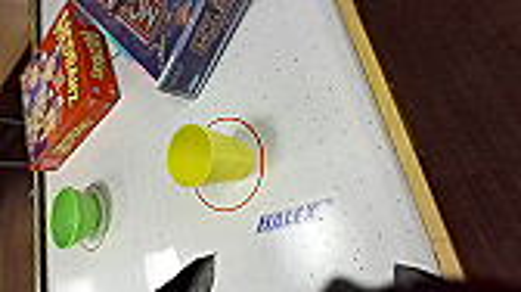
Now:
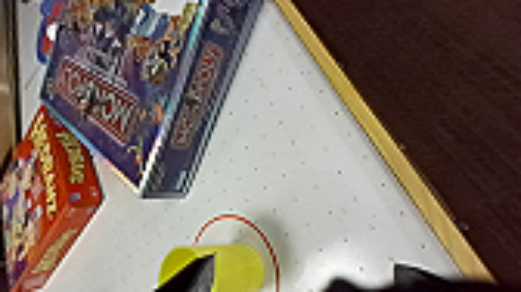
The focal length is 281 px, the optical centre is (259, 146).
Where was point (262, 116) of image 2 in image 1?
[273, 35]
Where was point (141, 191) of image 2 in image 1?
[159, 83]
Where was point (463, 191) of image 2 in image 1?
[445, 159]
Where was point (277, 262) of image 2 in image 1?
[264, 156]
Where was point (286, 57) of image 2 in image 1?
out of view
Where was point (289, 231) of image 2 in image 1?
[277, 132]
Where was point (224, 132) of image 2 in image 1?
[238, 46]
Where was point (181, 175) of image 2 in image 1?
[195, 78]
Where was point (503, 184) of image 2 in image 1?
[482, 158]
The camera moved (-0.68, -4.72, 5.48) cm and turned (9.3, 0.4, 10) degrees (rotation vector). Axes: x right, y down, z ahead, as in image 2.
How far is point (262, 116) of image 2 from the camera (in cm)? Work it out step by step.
Match in image 1: (273, 35)
Lens distortion: small
Corrected for the turn = (273, 35) rotated by (-9.3, -0.4, -10) degrees = (256, 84)
Disparity in y = 84 − 116 = -32 px
Pixels from centre = 84 − 146 = -62 px
Depth = (focal length × move down − pixels from centre × move ahead) ÷ disparity = (281 × (-4.72) − (-62) × 5.48) ÷ (-32) = (-1326.32 − (-339.76)) ÷ (-32) = -986.56 ÷ (-32) = 30.8 cm
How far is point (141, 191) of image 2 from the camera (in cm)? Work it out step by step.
Match in image 1: (159, 83)
Lens distortion: small
Corrected for the turn = (159, 83) rotated by (-9.3, -0.4, -10) degrees = (153, 147)
Disparity in y = 147 − 191 = -44 px
Pixels from centre = 147 − 146 = 1 px
Depth = (focal length × move down − pixels from centre × move ahead) ÷ disparity = (281 × (-4.72) − 1 × 5.48) ÷ (-44) = (-1326.32 − 5.48) ÷ (-44) = -1331.8 ÷ (-44) = 30.3 cm
